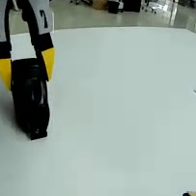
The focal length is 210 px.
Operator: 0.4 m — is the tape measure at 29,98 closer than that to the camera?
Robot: yes
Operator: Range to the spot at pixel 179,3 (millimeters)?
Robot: Close to 5681 mm.
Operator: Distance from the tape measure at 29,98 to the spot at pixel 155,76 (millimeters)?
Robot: ~320 mm
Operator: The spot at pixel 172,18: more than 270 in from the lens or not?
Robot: no
